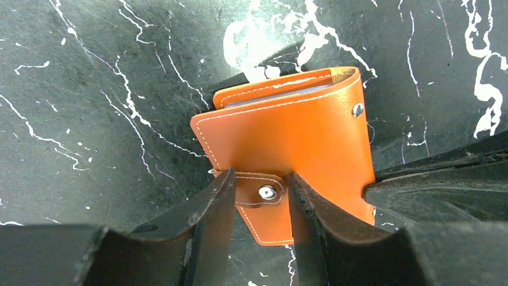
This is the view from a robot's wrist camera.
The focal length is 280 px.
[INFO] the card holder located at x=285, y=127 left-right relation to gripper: right
